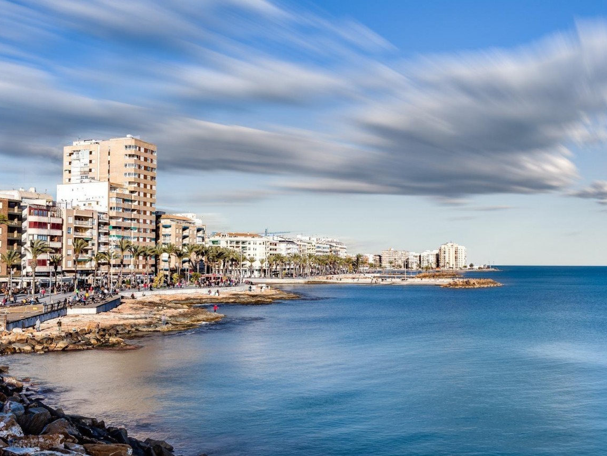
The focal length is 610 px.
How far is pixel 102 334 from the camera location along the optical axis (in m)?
56.1

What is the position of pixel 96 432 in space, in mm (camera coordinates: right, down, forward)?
(-7823, 7705, 22779)

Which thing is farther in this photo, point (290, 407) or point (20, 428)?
point (290, 407)

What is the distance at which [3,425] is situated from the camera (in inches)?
738

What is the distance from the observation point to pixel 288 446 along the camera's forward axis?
26.4 meters

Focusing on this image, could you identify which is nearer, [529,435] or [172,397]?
[529,435]

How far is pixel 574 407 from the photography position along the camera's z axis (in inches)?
1320

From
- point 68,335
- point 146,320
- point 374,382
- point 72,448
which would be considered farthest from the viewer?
point 146,320

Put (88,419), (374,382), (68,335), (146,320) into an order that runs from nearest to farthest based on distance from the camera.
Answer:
(88,419) → (374,382) → (68,335) → (146,320)

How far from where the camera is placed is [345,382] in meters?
40.0

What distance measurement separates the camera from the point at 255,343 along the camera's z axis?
191ft

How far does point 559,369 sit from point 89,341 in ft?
125

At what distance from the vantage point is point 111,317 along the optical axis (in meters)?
68.3

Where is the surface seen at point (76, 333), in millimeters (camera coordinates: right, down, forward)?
(-20330, 9390, 53914)

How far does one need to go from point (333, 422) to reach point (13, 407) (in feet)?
48.6

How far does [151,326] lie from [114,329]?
711cm

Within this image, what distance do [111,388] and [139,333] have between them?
26648 mm

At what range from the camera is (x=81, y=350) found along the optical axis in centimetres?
4975

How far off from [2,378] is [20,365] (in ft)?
30.5

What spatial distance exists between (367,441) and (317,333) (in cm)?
4101

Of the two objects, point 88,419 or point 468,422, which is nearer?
point 88,419

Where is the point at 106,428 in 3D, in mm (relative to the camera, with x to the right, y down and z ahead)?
(-8157, 8291, 24975)

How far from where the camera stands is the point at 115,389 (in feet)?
117
